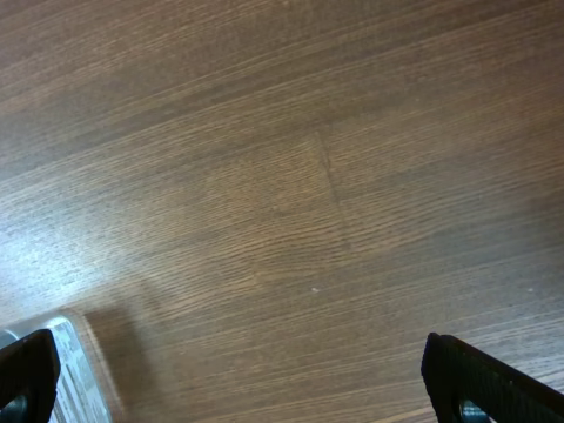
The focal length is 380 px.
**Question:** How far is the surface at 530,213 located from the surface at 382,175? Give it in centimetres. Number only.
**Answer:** 11.0

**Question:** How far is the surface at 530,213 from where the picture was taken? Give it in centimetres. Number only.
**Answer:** 29.4

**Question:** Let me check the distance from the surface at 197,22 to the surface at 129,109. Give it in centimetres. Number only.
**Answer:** 9.0

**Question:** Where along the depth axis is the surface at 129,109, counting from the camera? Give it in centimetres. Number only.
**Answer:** 30.4

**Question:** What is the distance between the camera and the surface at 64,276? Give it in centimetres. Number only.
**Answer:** 30.1

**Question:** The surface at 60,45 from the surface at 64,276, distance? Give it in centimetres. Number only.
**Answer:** 19.6

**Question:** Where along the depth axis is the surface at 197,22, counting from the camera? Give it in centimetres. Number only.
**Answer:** 30.4

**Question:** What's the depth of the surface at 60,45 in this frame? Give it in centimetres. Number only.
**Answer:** 30.7

